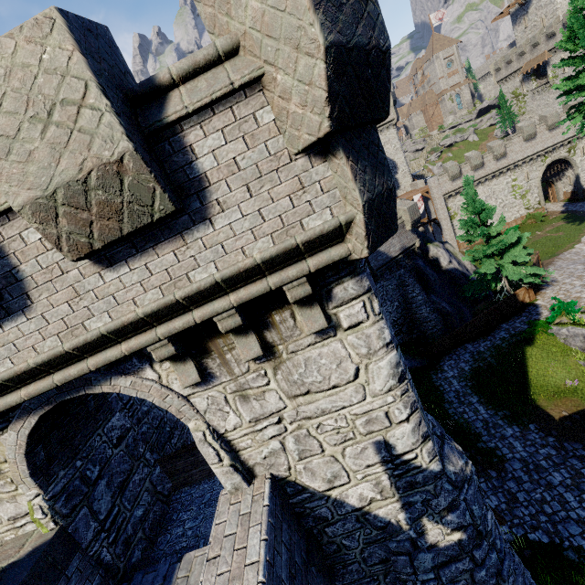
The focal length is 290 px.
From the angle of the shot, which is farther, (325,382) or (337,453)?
(337,453)

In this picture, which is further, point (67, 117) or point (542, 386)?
point (542, 386)

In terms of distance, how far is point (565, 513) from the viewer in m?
11.3

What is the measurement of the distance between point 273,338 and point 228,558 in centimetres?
296

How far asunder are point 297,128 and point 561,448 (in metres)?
18.3

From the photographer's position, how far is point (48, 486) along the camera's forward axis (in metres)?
5.01

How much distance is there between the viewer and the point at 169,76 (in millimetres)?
2980

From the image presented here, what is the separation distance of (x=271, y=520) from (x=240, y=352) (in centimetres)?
247

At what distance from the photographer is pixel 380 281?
2352cm

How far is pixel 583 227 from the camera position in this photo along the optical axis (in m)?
32.4

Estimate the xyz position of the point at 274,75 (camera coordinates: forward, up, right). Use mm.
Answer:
(2859, 2122, -174)

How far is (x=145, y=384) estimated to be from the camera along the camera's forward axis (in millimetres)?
4355

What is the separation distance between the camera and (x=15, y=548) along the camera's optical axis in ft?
16.1

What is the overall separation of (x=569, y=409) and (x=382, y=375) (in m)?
16.9

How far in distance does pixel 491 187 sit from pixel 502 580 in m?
45.1

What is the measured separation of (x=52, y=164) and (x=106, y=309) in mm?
1668

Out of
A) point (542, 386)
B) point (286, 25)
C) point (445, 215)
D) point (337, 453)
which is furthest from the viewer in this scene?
point (445, 215)

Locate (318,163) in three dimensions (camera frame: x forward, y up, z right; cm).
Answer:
(322, 142, 29)

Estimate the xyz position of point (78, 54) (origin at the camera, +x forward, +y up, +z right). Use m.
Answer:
(2.48, 2.02, -1.82)

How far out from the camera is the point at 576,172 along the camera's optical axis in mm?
38969

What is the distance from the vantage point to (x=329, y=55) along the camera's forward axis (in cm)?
253

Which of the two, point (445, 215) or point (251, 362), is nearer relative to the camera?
point (251, 362)

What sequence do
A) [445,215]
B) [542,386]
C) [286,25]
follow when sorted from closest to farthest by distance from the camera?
[286,25]
[542,386]
[445,215]
